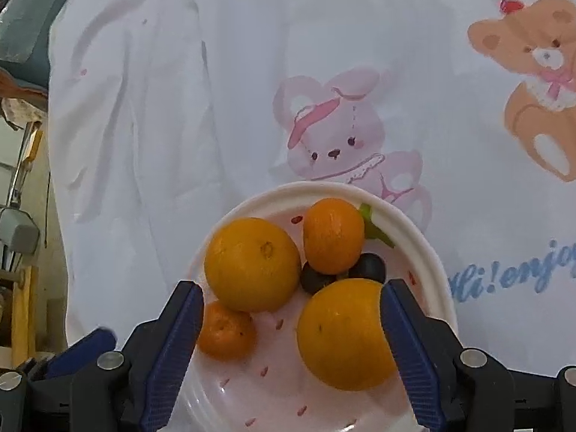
I'd like to know the width of the large orange at (251, 264). Report lengths in centimetres.
6.1 cm wide.

What's the 3D distance the sheet at (534, 7) to the smaller orange at (334, 229), in centimetres?
Around 21.3 cm, point to point.

How far away does the sheet at (534, 7) sit from the point where this was shot, in centimetres?
The sheet at (534, 7) sits about 19.7 cm away.

Depth estimate for the plate, please. Report lengths in centimetres.
Roughly 20.9 cm from the viewpoint.

